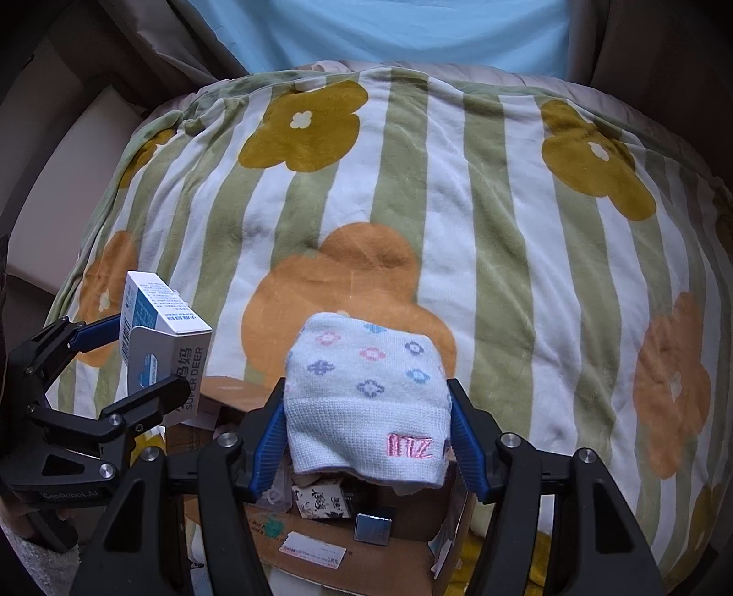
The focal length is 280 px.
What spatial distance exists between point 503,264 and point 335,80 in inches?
18.38

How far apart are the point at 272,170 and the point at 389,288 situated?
251 millimetres

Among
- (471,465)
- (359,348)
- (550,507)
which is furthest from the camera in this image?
(550,507)

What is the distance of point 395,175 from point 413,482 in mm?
373

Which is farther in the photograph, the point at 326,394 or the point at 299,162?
the point at 299,162

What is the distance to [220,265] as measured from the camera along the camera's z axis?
32.6cm

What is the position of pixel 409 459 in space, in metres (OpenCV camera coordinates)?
(0.016, 0.048, 0.084)

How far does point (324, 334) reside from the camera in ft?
0.369

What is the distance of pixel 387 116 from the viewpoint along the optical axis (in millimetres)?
379

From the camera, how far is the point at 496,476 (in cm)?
6.5

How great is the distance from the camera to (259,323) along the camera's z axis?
31.2 centimetres

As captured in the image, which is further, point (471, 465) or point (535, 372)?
point (535, 372)

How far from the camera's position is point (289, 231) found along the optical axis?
341mm

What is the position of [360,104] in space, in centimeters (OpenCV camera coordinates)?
(-0.3, -35.8, 38.9)

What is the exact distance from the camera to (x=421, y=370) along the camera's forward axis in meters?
0.105

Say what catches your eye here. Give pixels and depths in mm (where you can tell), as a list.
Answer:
- carton (160, 353)
- cardboard box (330, 545): 225 mm
- small white knitted sock (366, 394): 94 mm
- small metal block (374, 527): 238 mm

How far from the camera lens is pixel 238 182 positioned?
35.9 centimetres

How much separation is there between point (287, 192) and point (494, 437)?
0.376 metres
